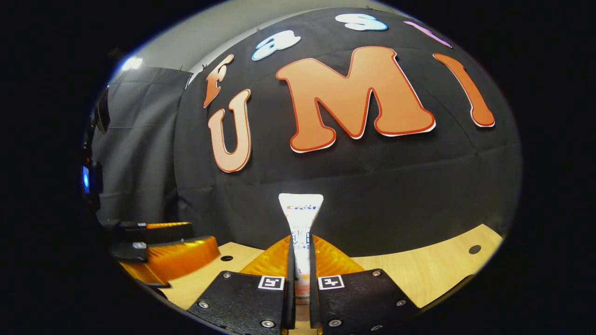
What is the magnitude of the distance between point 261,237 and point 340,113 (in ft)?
1.728

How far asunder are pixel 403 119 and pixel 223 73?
31.74 inches

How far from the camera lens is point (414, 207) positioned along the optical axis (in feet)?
0.865

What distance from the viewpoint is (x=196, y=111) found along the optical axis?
61.3 centimetres

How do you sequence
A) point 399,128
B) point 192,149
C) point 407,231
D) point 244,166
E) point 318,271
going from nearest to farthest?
point 318,271, point 399,128, point 407,231, point 244,166, point 192,149

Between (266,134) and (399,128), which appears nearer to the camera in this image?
(399,128)

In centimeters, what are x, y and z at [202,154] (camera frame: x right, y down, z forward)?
(-47.3, -9.7, 61.3)

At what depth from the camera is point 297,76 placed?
0.334m

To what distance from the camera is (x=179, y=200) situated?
1.908 feet

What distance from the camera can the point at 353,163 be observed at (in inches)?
12.42

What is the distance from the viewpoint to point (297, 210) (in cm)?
15.6

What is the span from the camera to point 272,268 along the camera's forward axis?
7.9 centimetres

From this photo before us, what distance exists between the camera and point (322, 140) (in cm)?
33.6

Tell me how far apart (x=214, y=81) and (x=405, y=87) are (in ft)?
2.746

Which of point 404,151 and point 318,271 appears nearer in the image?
point 318,271

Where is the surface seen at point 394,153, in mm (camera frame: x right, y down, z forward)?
(201, -45, 269)

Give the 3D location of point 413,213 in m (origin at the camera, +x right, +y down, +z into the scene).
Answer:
(0.272, 0.114, 0.265)

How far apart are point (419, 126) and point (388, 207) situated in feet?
0.720

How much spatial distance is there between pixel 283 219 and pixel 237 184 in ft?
0.719

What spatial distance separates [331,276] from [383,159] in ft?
0.947

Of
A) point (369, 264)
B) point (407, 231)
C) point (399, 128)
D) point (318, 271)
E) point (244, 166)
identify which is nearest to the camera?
point (318, 271)

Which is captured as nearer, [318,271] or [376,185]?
[318,271]

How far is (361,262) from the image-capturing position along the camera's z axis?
0.336 metres
